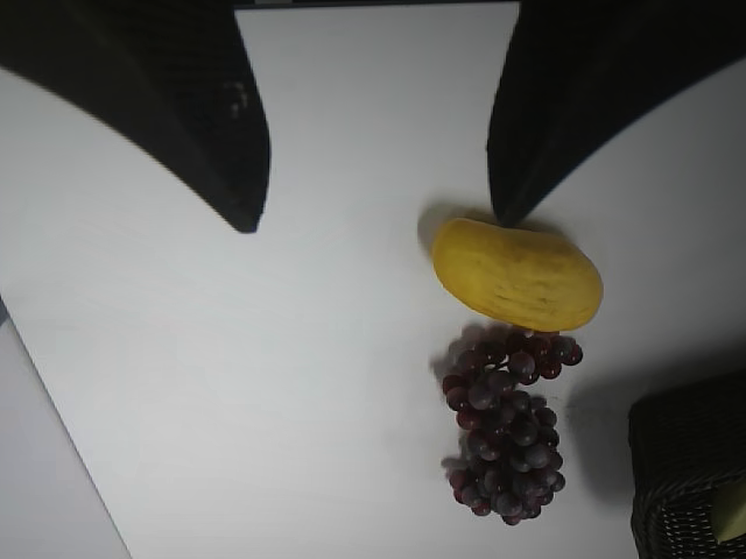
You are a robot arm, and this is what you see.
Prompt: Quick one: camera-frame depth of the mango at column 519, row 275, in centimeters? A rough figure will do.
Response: ~33 cm

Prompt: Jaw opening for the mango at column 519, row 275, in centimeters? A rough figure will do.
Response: ~6 cm

